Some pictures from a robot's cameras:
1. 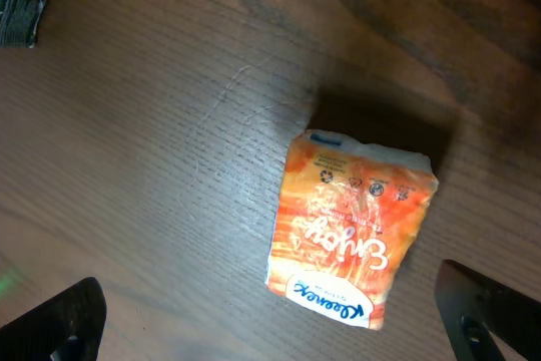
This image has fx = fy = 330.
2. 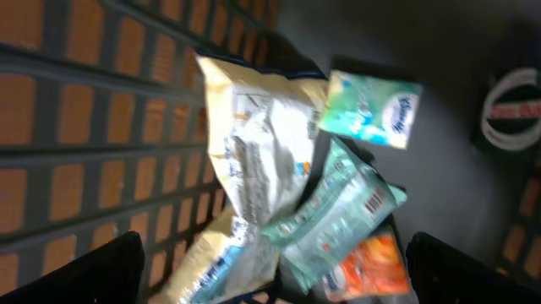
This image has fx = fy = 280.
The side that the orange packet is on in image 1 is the right.
